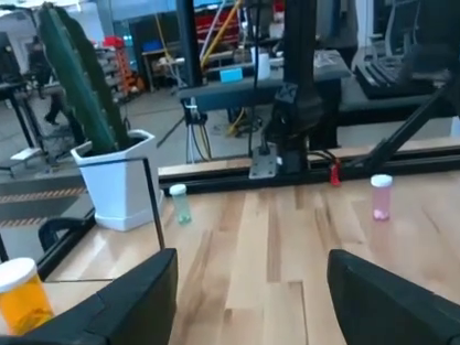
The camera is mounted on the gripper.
**what sideways move puts the gripper in line with the white cap at column 11, row 273?**
The side-to-side move that centers the gripper on the white cap at column 11, row 273 is 20.2 centimeters to the left.

**How much farther forward along the gripper's pointing direction is the white cap at column 11, row 273 than the fingertips?**
The gripper's remaining advance to be level with the white cap at column 11, row 273 is 18.4 centimeters.

**How far forward must the end effector still travel before its fingertips draw level with the small pink medicine bottle at column 381, row 181?**
Only counting the approach direction, the small pink medicine bottle at column 381, row 181 is forward of the fingertip plane by 38.3 centimeters.

**What's the lateral misalignment of the small pink medicine bottle at column 381, row 181 relative to the jaws?**
The off-center distance of the small pink medicine bottle at column 381, row 181 from the gripper centerline is 21.2 centimeters to the right.

**The white cap at column 11, row 273: does the gripper go up or down in its camera picture to point straight at it?**
As shown by the wrist cam, the gripper reaches the white cap at column 11, row 273 in aim by moving down.

